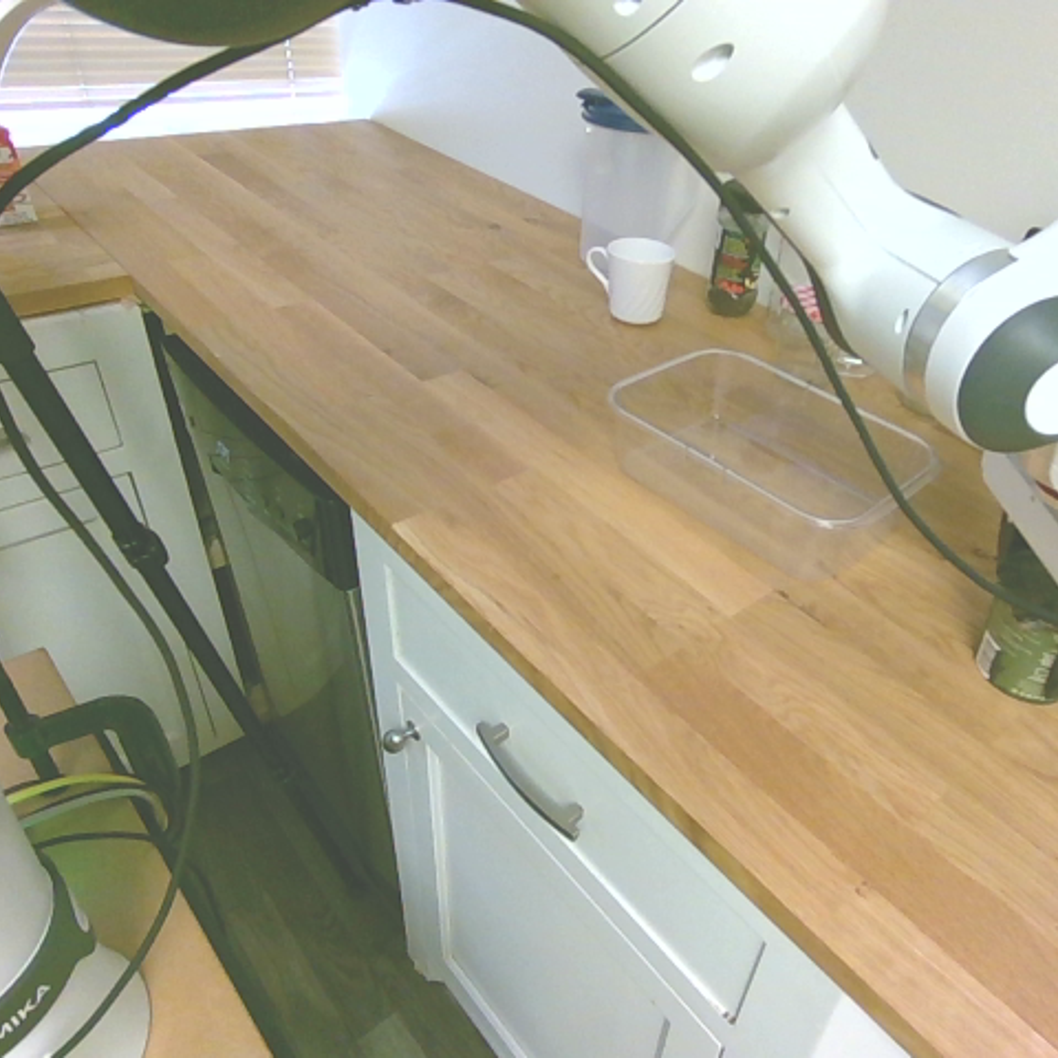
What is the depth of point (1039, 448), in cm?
42.6
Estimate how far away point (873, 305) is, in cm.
46.7
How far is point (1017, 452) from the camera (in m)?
0.432
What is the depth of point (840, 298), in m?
0.487
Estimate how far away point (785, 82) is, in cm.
27.8
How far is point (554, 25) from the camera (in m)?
0.286
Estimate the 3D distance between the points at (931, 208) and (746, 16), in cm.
25.3
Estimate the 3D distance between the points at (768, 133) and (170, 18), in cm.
18.4
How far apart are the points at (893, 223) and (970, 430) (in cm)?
12.8
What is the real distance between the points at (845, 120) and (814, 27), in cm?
16.3
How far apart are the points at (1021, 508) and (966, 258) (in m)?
0.223
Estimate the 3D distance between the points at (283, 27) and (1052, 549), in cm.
51.4
